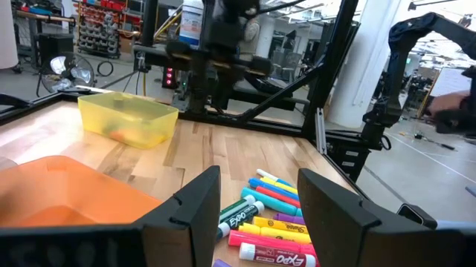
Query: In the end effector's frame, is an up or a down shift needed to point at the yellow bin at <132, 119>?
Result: down
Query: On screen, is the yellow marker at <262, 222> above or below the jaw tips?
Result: below
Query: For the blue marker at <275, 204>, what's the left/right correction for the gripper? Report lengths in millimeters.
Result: right 46 millimeters
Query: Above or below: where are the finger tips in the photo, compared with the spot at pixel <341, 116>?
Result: below
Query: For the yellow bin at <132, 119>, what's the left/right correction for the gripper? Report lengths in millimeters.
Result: left 221 millimeters
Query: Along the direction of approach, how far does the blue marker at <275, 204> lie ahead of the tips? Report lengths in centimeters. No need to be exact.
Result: about 23 centimeters
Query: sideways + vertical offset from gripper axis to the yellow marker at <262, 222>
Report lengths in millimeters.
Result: right 21 millimeters; down 177 millimeters
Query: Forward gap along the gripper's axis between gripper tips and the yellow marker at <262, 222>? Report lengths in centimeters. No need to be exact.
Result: about 18 centimeters
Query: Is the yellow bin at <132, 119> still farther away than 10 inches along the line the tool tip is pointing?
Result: yep
